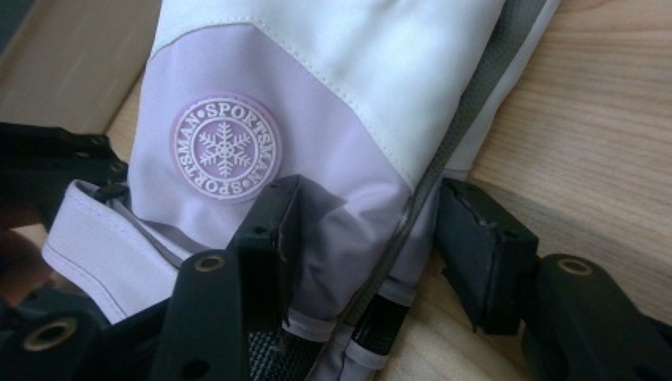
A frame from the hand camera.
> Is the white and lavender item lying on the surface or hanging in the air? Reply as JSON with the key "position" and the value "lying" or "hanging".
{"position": "lying"}
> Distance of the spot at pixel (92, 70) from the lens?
From where the picture was taken, the spot at pixel (92, 70) is about 252 mm away.
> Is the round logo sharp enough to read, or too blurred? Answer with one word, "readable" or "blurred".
Readable
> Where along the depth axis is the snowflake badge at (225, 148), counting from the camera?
The distance from the camera to the snowflake badge at (225, 148) comes out to 102 mm.
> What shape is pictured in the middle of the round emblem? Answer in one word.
Snowflake
